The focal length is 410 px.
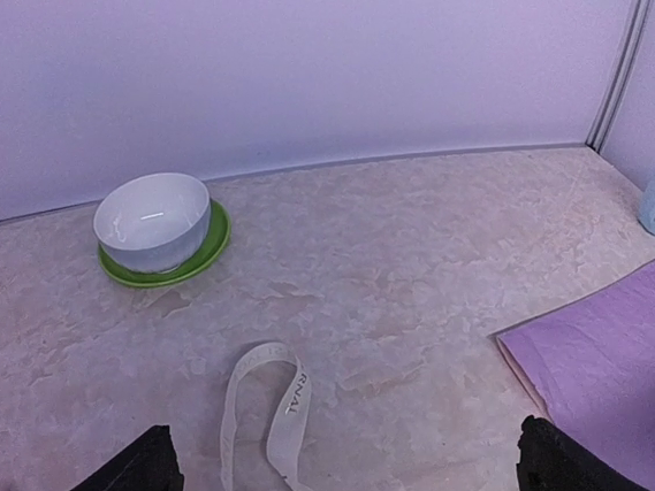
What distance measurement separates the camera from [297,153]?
1.864ft

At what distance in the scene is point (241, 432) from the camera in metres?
0.279

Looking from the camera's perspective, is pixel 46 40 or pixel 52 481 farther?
pixel 46 40

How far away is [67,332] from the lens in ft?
1.081

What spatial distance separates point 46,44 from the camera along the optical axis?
0.353 meters

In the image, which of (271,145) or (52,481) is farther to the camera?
(271,145)

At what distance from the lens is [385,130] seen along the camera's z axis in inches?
23.11

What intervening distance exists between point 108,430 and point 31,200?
381 mm

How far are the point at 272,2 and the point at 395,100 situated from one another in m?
0.228

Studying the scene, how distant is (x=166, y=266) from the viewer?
0.356m

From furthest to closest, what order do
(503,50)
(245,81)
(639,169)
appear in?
(639,169) → (503,50) → (245,81)

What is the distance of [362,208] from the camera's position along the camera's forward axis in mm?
487

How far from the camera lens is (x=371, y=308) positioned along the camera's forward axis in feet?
1.228

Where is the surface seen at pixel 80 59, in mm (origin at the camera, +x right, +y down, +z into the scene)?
(-292, -218, 382)

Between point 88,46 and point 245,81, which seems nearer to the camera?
point 88,46

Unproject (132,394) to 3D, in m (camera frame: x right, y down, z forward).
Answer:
(-0.160, 0.122, 0.292)

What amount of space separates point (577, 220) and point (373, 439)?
0.428 m

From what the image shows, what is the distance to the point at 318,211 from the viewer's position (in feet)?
1.576

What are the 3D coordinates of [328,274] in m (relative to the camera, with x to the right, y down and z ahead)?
(0.001, 0.029, 0.404)

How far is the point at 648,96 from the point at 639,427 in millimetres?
674

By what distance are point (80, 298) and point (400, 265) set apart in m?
0.335

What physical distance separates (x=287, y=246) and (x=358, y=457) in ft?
0.763

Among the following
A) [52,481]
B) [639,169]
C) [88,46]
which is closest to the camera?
[52,481]
